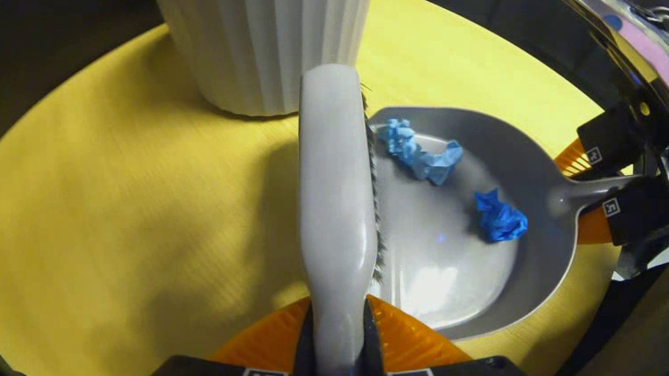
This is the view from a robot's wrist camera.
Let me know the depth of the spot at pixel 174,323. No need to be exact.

187 millimetres

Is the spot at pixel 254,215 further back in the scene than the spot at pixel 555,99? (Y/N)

N

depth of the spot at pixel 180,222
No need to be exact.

226 millimetres

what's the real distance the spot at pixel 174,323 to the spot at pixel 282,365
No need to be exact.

170 millimetres

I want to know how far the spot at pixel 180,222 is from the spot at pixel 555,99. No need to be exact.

552 millimetres

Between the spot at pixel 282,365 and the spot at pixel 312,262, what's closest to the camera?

the spot at pixel 282,365

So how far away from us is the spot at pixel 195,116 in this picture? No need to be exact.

277 millimetres

